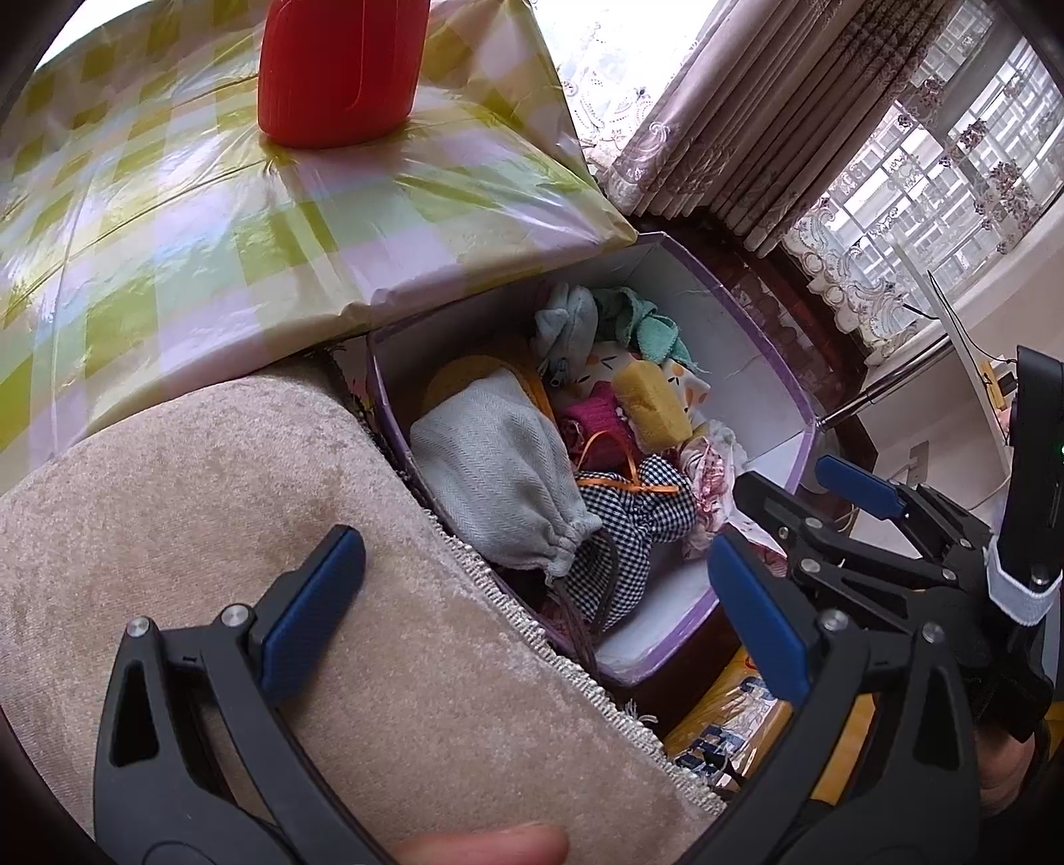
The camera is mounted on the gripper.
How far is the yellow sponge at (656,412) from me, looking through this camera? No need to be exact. Close to 27 cm.
